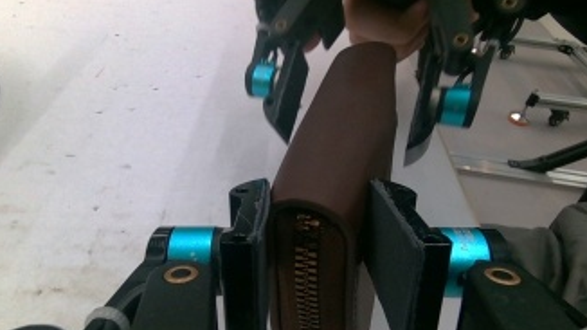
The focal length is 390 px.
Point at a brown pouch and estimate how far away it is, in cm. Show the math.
Position in the image: (339, 155)
Endpoints: (272, 191), (365, 202)
Span in pixels = sqrt((365 - 272)^2 + (202 - 191)^2) = 94 px
Actual span ≈ 2.4 cm
Depth = focal length * actual span / span in pixels = 390 * 2.4 / 94 = 10.0 cm
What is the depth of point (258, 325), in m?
0.08
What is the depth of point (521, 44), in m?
2.05
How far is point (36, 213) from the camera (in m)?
0.19
